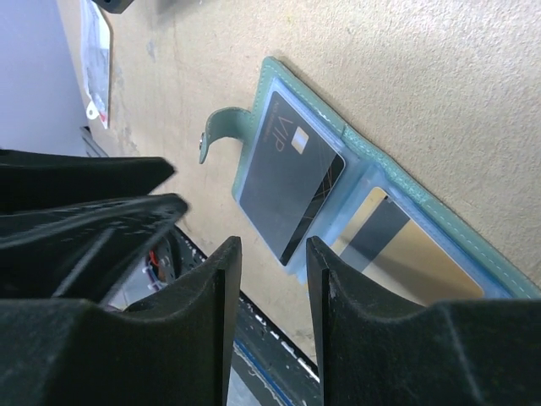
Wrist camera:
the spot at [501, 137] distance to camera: 4 in
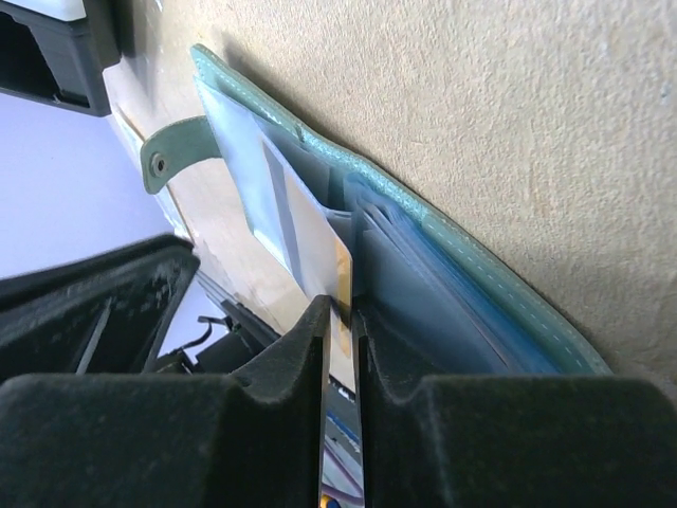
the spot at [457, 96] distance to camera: 3 in
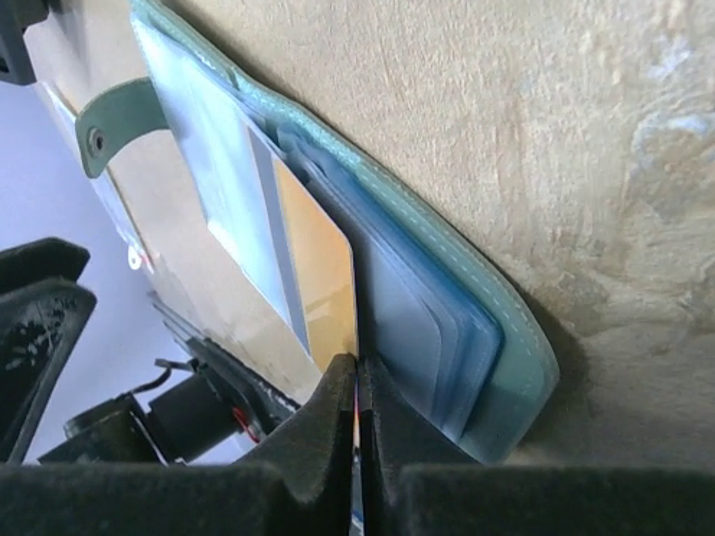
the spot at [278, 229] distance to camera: 6 in
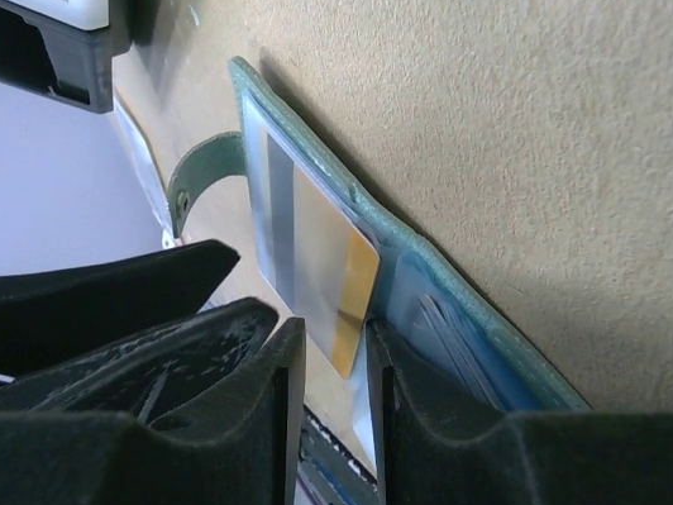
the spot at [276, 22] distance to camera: 5 in
